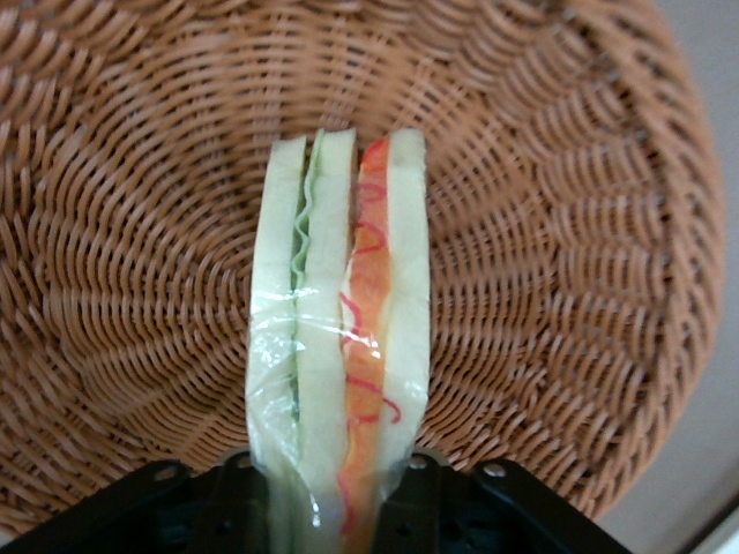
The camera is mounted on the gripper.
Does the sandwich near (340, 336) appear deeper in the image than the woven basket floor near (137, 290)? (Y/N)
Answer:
N
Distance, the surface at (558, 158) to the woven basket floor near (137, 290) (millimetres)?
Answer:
174 millimetres
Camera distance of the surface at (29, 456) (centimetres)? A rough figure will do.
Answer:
19 centimetres
